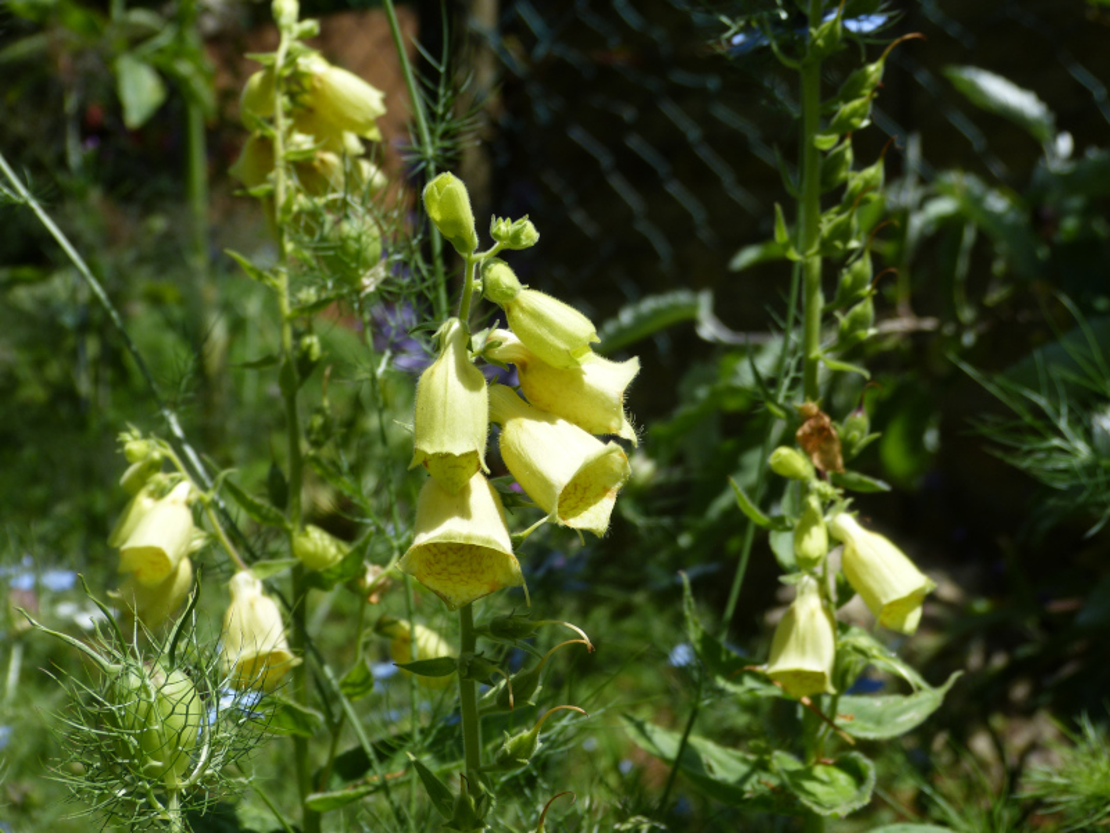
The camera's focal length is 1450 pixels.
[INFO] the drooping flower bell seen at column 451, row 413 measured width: 2 centimetres
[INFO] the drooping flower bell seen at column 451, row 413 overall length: 5 centimetres
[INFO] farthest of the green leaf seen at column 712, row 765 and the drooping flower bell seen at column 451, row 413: the green leaf
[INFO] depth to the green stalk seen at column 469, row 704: 40 centimetres
